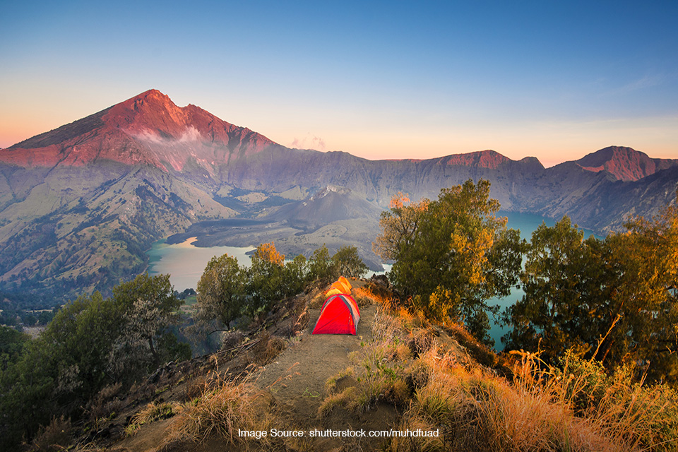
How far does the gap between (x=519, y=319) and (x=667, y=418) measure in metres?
15.1

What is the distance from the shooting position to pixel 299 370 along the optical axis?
774cm

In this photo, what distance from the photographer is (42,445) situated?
929 cm

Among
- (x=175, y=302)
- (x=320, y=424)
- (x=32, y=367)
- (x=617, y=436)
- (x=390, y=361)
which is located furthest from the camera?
(x=175, y=302)

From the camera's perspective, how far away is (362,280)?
25.8m

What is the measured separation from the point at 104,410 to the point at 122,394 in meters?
4.33

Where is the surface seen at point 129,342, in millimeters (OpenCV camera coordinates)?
(-16214, 8996, 21016)

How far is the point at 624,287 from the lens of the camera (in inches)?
539

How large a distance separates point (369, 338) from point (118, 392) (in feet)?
45.2

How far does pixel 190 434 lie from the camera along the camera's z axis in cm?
421

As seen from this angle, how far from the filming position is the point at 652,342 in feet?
44.1

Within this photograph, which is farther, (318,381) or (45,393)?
(45,393)

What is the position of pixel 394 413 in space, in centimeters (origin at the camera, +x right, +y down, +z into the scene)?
(92, 313, 452)

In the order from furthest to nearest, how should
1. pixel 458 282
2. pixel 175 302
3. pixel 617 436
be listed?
pixel 175 302
pixel 458 282
pixel 617 436

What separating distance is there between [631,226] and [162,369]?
25.8 metres

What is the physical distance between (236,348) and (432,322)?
33.1 feet

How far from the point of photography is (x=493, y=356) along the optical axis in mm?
12344

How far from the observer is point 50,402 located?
17.7m

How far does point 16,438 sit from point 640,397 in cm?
2838

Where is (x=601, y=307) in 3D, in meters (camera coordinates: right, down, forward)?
(14.51, 4.51, 15.01)

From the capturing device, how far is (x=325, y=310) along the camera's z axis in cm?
1211

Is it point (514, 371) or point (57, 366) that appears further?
point (57, 366)

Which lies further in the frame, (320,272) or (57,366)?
(320,272)
